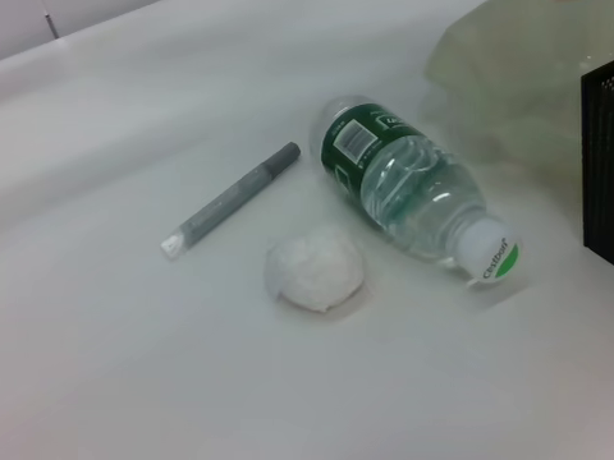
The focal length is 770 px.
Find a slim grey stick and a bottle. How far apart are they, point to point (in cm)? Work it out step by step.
Slim grey stick: pixel (262, 175), depth ≈ 54.5 cm
Bottle: pixel (409, 187), depth ≈ 44.2 cm
Gap in the image plane ≈ 9.4 cm
Depth gap = 54.5 - 44.2 = 10.3 cm
Straight-line distance = √(gap in the image plane² + depth gap²) = √(9.4² + 10.3²) = 13.9 cm
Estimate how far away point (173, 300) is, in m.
0.472
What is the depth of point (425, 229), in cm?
44.2
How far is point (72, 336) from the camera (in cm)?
46.5
